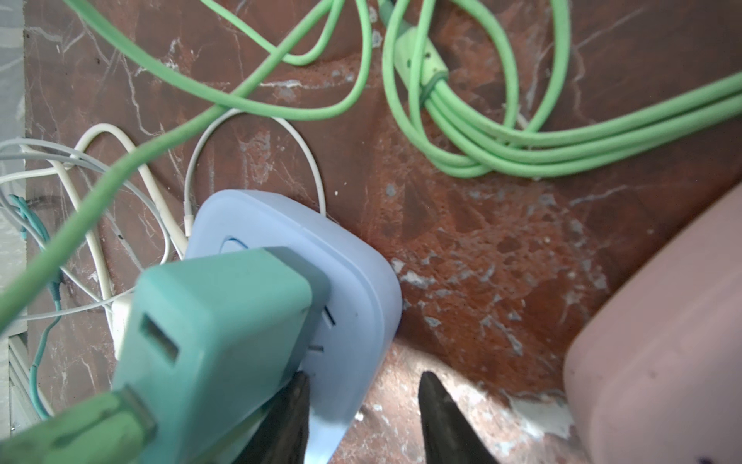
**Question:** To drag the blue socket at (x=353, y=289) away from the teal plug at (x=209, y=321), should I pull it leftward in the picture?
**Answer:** no

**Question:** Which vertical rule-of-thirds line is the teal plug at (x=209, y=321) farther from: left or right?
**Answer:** right

